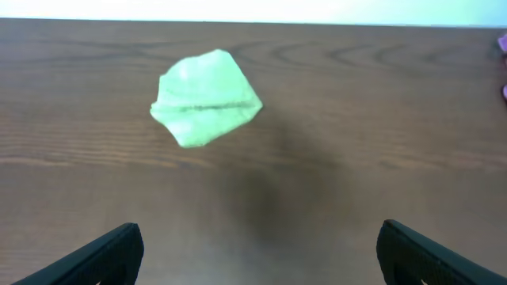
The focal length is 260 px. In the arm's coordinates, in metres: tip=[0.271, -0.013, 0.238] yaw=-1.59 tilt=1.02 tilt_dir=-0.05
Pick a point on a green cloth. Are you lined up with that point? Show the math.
Green cloth: at (208, 102)
Where the gripper would land if lowered vertically: (246, 281)
Error right in the image ~ -0.065 m
Error up in the image ~ 0.246 m
Image right, in the arm's axes = (cos(yaw), sin(yaw)) = (cos(-1.59), sin(-1.59)) = (-0.019, -1.000)
Image up, in the arm's axes = (-sin(yaw), cos(yaw)) = (1.000, -0.019)
Move = error right * image right + error up * image up = -0.065 * (-0.019, -1.000) + 0.246 * (1.000, -0.019) = (0.247, 0.060) m
Goal = tip + move = (0.271, -0.013) + (0.247, 0.060) = (0.518, 0.047) m
Length of the move = sqrt(0.247**2 + 0.060**2) = 0.254 m
Lined up (within 0.02 m)? 0.254 >= 0.02, so no
